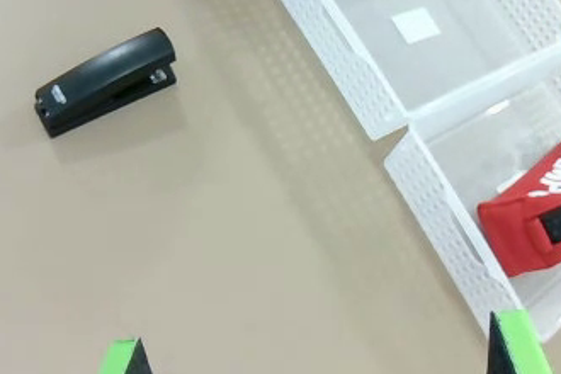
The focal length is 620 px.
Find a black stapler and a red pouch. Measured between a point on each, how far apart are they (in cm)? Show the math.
Black stapler: pixel (133, 70), depth ~ 46.8 cm
Red pouch: pixel (534, 225), depth ~ 48.0 cm
Difference in the image plane ~ 35.0 cm
Depth difference = 48.0 - 46.8 = 1.2 cm
Straight-line distance = sqrt(difference in the image plane**2 + depth difference**2) = sqrt(35.0**2 + 1.2**2) = 35.0 cm
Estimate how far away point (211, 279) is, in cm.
47.2
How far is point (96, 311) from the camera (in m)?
0.44
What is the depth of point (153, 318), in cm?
44.8
